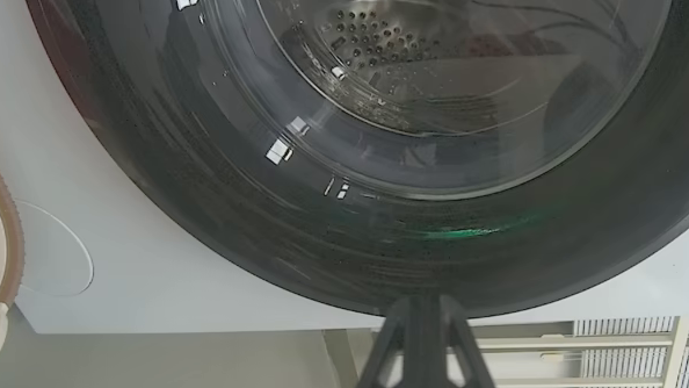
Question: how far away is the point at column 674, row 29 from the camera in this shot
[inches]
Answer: 13.8 inches

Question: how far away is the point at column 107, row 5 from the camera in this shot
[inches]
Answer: 15.0 inches

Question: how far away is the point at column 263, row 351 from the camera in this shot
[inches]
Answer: 49.4 inches

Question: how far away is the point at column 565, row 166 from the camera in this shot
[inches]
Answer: 15.9 inches

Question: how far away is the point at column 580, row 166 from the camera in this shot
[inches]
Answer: 15.7 inches

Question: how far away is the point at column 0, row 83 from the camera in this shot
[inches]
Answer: 18.1 inches

